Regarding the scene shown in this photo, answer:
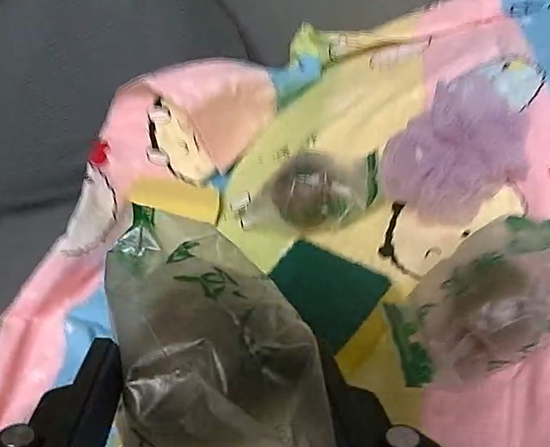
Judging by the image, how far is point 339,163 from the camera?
357mm

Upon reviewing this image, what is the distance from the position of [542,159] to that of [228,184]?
347 mm

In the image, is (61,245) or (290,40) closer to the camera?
(61,245)

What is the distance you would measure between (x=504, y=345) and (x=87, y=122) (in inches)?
22.40

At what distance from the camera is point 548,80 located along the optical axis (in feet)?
1.083

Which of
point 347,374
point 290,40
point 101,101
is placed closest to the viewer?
point 347,374

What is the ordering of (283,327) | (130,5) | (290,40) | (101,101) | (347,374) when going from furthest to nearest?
1. (290,40)
2. (101,101)
3. (130,5)
4. (347,374)
5. (283,327)

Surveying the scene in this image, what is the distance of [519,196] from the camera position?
280mm

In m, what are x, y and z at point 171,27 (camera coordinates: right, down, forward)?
(-0.118, -0.238, 0.501)

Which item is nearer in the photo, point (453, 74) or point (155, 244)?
point (155, 244)

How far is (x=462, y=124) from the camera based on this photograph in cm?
30.3

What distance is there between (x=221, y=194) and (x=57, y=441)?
0.451 m

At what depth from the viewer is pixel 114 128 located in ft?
1.634

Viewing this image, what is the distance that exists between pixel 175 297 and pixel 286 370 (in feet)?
0.110

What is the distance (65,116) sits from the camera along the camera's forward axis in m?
0.582

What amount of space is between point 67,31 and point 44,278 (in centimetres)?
32.6

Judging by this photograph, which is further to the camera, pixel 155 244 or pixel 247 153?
pixel 247 153

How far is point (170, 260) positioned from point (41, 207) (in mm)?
759

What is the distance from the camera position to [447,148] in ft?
0.988

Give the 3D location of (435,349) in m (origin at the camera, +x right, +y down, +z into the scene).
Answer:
(0.081, 0.061, 0.208)

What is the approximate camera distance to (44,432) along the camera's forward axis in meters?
0.072

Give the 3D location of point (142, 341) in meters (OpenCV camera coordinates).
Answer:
(-0.032, 0.029, 0.105)

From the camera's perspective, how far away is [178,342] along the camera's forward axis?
4.09 inches
